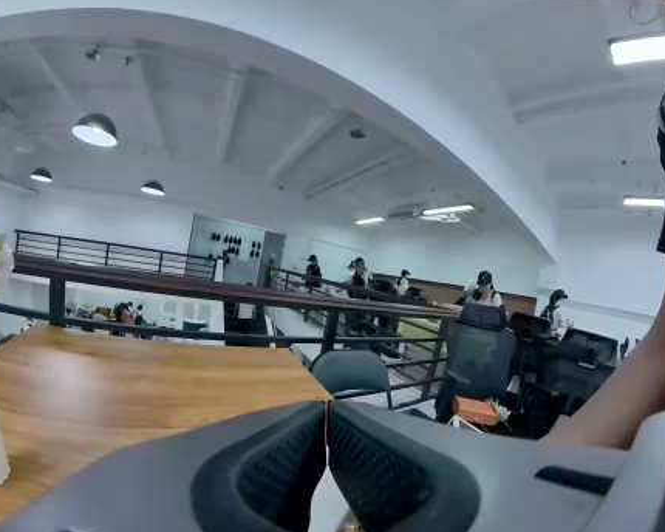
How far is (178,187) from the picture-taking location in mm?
5632

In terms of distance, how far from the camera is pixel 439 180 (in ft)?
17.025

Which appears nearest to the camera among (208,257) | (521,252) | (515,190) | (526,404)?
(526,404)

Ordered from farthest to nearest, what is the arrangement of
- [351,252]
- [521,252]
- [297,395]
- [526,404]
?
[351,252]
[521,252]
[526,404]
[297,395]

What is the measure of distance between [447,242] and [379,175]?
266.3cm

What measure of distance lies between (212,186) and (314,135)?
3365mm

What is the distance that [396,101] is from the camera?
56.87 inches

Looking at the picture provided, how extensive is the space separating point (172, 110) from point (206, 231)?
324.7cm

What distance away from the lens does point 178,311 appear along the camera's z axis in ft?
18.137

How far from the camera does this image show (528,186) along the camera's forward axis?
9.343 ft

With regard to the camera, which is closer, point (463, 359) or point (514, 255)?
point (463, 359)

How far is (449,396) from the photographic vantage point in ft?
4.437

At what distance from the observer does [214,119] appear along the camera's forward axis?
4.338 metres

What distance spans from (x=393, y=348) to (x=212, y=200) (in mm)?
5945

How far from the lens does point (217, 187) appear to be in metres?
6.069

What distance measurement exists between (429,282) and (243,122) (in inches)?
239.72

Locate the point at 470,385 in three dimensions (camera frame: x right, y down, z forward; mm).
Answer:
(1032, 865, 1444)

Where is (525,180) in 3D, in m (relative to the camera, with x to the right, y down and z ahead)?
(2.782, -1.304, 2.786)

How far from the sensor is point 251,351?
0.875 m

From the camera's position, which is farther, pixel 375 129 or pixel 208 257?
pixel 208 257

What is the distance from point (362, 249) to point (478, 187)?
216.17 inches

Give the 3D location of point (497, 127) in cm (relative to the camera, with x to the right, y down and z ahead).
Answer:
(201.5, -174.6, 235.5)

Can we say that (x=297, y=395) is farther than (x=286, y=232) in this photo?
No
